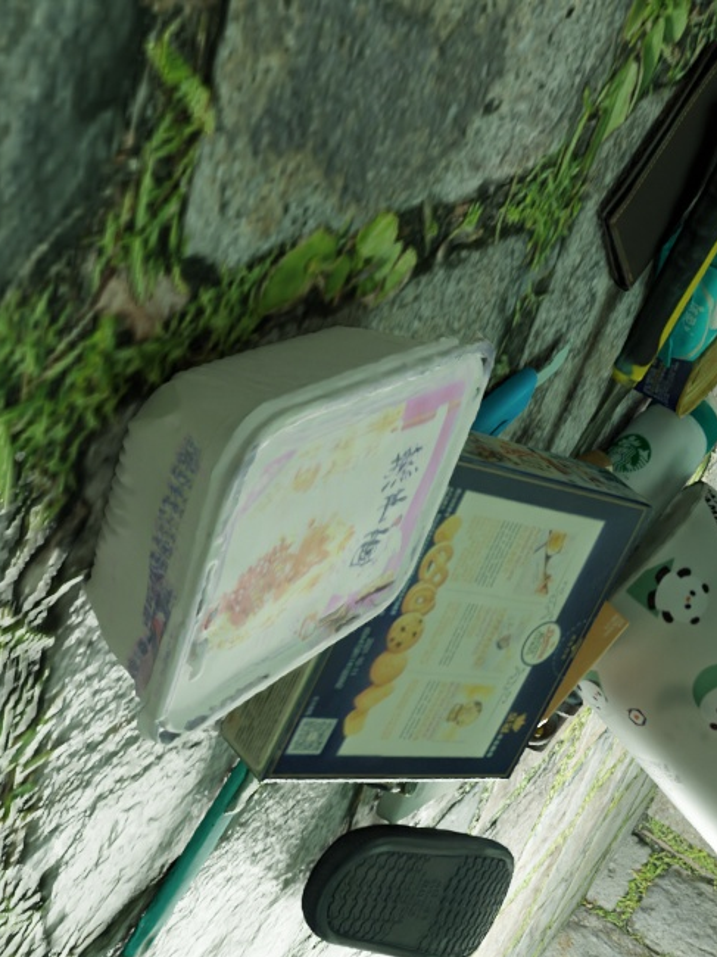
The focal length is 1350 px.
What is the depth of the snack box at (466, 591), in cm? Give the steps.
Edges: (592, 465), (318, 780)
Actual size ≈ 21.1 cm
Size in the image = sqrt((592 - 318)^2 + (780 - 465)^2) = 417 px
Distance from the camera = focal length * actual size / size in the image = 1350 * 21.1 / 417 = 68.3 cm
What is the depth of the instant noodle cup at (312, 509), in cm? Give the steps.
Edges: (342, 327), (173, 739)
Actual size ≈ 16.5 cm
Size in the image = sqrt((342 - 173)^2 + (739 - 327)^2) = 445 px
Distance from the camera = focal length * actual size / size in the image = 1350 * 16.5 / 445 = 50.1 cm
